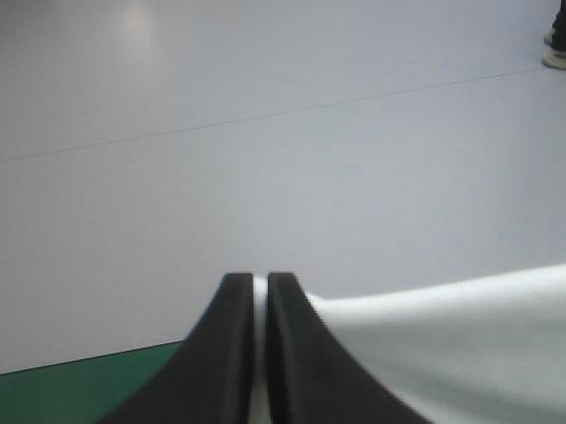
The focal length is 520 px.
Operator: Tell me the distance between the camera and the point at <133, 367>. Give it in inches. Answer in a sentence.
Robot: Looking through the camera, the point at <133, 367> is about 21.6 inches away.
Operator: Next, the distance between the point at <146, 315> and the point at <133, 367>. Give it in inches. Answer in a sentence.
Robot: From the point at <146, 315> to the point at <133, 367> it is 2.4 inches.
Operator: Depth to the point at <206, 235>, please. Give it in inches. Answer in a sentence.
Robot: The point at <206, 235> has a depth from the camera of 26.5 inches.
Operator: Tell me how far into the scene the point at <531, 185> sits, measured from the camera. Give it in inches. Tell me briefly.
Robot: The depth at the point at <531, 185> is 27.4 inches.
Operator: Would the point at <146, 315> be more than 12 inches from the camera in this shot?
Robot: Yep
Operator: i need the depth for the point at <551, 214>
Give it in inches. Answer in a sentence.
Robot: Along the camera's viewing axis, the point at <551, 214> is 25.9 inches out.
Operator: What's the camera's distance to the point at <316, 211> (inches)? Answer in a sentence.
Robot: Along the camera's viewing axis, the point at <316, 211> is 27.2 inches out.
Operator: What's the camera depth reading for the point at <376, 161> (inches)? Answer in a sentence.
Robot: In this image, the depth of the point at <376, 161> is roughly 29.8 inches.
